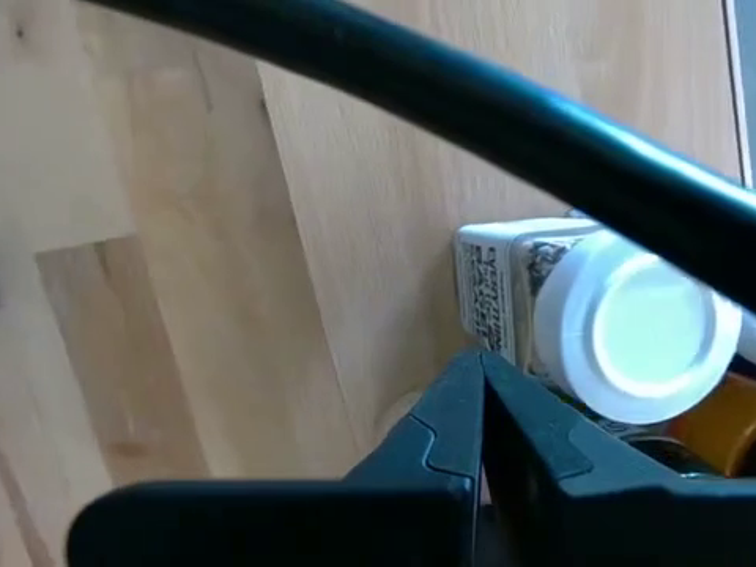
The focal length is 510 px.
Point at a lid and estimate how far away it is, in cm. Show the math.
Position in the image: (637, 329)
Edge pixels: (546, 284), (712, 387)
Span in pixels = sqrt((712 - 546)^2 + (387 - 284)^2) = 195 px
Actual span ≈ 4.3 cm
Depth = focal length * actual span / span in pixels = 510 * 4.3 / 195 = 11.2 cm
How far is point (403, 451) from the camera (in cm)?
6.4
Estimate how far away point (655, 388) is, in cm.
10.9
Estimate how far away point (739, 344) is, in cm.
12.4
